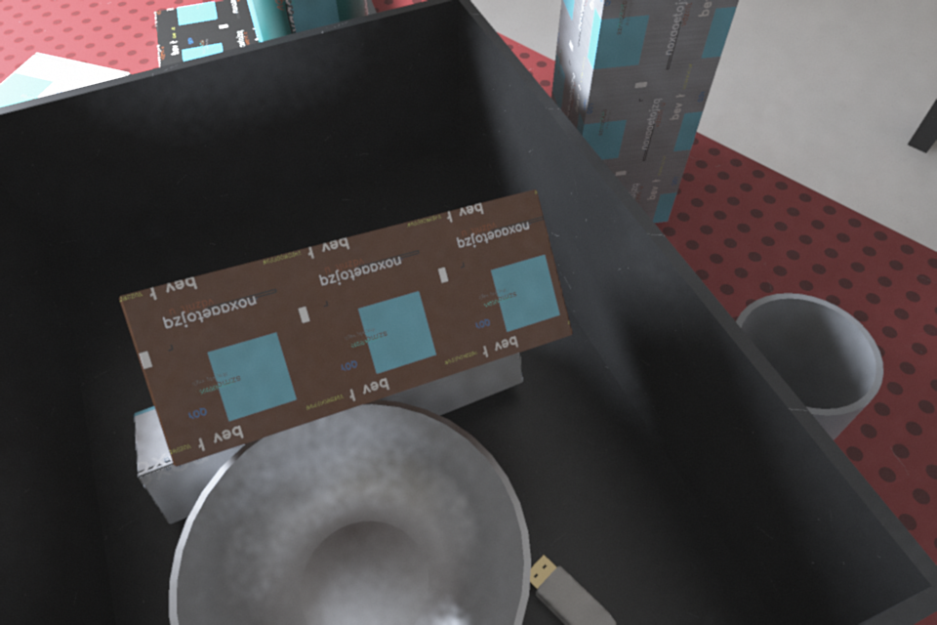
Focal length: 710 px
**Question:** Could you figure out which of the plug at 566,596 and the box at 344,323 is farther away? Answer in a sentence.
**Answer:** Measured from the camera, the farther of the plug at 566,596 and the box at 344,323 is the plug.

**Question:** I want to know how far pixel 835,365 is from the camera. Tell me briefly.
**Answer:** The distance between the lens and pixel 835,365 is 0.353m.

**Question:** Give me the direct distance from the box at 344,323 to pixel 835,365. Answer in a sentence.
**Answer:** The Euclidean distance from the box at 344,323 to pixel 835,365 measures 0.247m.

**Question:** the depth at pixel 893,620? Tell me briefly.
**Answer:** The distance from the camera to pixel 893,620 is 0.227m.

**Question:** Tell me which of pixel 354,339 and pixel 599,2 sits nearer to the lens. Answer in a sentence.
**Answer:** Out of pixel 354,339 and pixel 599,2, closest to the camera is pixel 354,339.

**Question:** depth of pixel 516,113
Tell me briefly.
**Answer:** The distance between the lens and pixel 516,113 is 0.416m.

